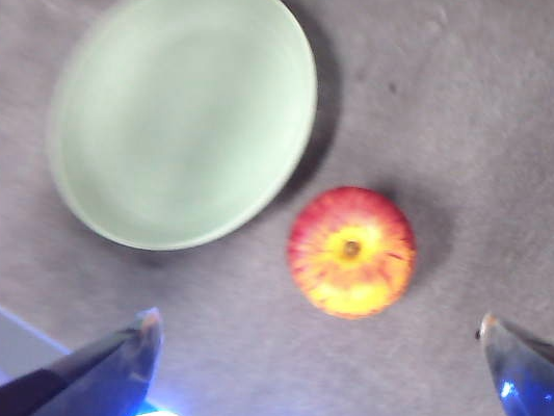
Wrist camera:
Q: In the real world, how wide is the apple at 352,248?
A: 6 cm
